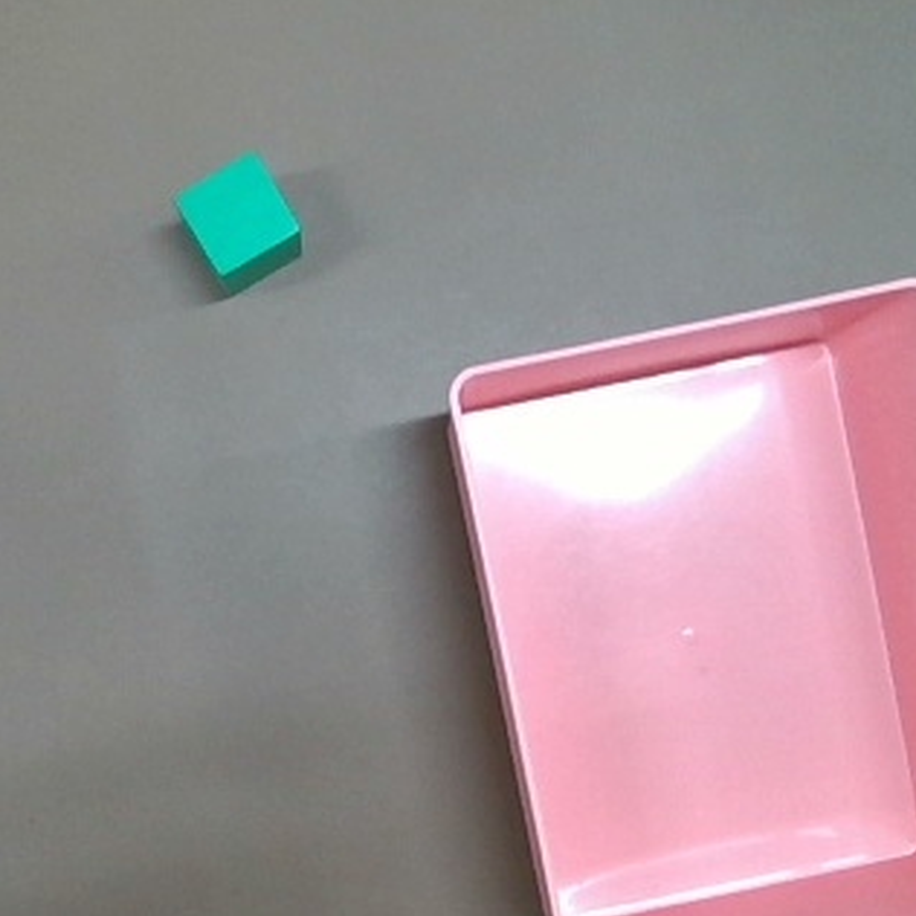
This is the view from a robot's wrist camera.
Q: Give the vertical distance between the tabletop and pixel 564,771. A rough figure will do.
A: It's 0 inches up.
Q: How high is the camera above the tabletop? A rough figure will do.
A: It's 25 inches up.
